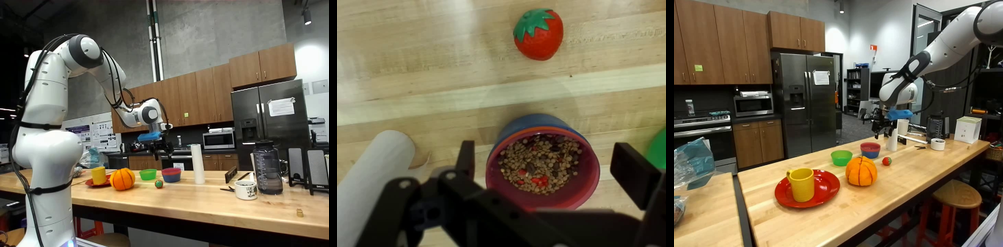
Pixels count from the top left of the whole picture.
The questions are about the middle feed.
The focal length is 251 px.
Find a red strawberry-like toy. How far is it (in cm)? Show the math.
Location: (540, 36)
Endpoints: (513, 34), (563, 34)
Apparent span = 563 − 513 = 50 px
Actual span ≈ 4.3 cm
Depth = focal length × actual span ÷ apparent span = 251 × 4.3 ÷ 50 = 21.6 cm
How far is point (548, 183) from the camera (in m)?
0.310
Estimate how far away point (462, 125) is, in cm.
30.6
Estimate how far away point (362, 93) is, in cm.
28.6
